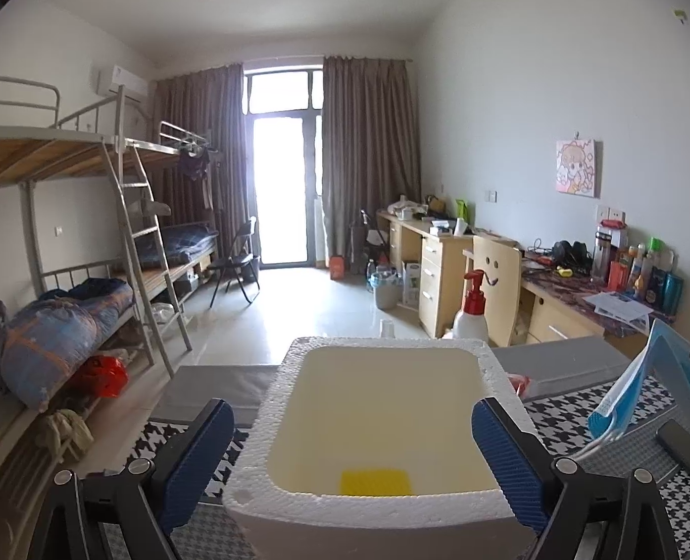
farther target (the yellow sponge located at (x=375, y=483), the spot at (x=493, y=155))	spot at (x=493, y=155)
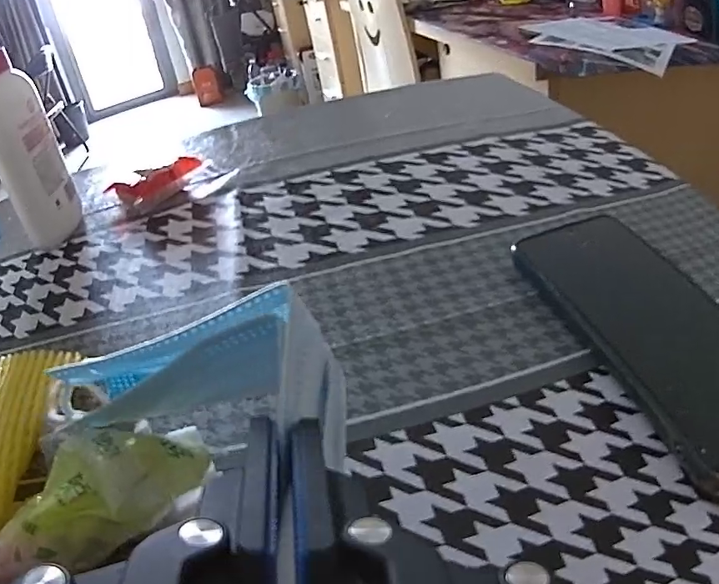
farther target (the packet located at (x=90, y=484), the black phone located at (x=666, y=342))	black phone
